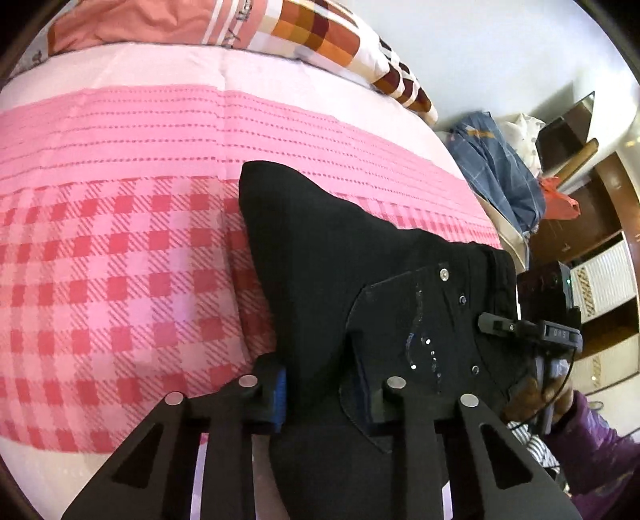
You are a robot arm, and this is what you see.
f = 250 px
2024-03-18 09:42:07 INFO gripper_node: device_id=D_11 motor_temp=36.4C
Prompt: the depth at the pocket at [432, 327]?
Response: Its depth is about 150 millimetres.

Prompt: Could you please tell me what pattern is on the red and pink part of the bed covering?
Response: A checked, houndstooth-like pattern

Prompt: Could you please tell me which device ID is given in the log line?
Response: D_11

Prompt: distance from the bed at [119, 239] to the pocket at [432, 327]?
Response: That's roughly 199 millimetres.

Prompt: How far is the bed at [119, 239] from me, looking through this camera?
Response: I'd say 102 millimetres.

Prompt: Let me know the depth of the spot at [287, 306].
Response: Looks like 107 millimetres.

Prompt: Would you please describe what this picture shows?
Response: A pair of black pants lies on a pink and red bed covering in front of dark gripper jaws, while a person in a purple sleeve holds another dark device at the right.

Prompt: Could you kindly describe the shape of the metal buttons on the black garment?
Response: The metal buttons are small and round.

